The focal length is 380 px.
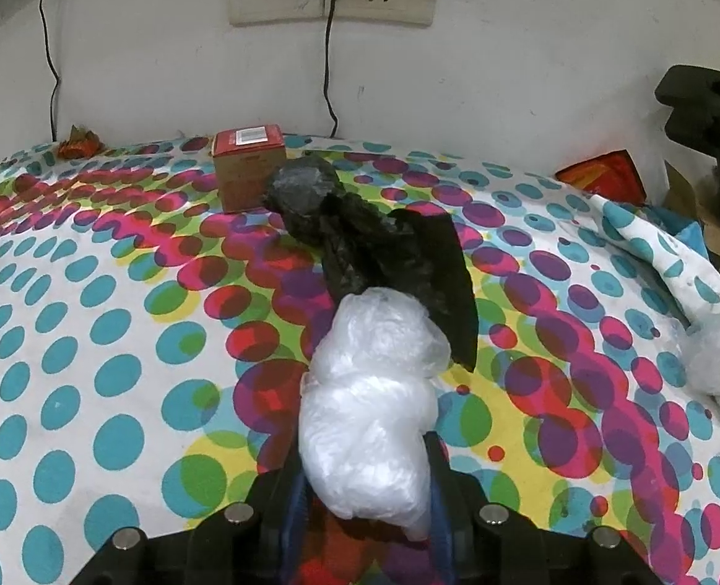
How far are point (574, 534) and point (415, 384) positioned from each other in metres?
0.09

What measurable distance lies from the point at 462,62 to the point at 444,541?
1.053 feet

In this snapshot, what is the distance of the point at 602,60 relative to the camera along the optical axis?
22.6 centimetres

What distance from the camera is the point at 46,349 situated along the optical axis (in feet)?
0.49

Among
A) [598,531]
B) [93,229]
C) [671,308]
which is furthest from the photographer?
[93,229]

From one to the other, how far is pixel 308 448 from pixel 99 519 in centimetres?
9.1

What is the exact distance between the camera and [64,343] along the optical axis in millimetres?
154

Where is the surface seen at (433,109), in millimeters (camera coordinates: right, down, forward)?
(62, -159, 298)

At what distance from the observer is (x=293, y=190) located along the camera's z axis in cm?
18.2

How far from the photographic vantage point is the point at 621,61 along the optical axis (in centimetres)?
22.0

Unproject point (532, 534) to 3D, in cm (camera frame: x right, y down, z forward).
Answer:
(3.5, 4.8, 5.9)

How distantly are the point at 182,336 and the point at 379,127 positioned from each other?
250mm

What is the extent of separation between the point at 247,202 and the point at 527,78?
243 millimetres

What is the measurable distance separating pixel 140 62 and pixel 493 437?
1.436 feet

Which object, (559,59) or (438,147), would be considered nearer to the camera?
(559,59)

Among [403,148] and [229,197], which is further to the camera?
[403,148]

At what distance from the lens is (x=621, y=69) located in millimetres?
225

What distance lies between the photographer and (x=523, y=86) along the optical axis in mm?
265

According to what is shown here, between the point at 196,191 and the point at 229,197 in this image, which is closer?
the point at 229,197

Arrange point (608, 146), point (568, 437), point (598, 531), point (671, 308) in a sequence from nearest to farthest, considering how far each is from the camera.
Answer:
point (598, 531)
point (568, 437)
point (671, 308)
point (608, 146)

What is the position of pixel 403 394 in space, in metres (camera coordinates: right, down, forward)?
(0.012, 0.028, 0.103)

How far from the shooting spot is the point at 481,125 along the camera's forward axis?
0.30 meters

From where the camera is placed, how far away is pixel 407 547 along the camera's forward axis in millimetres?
100
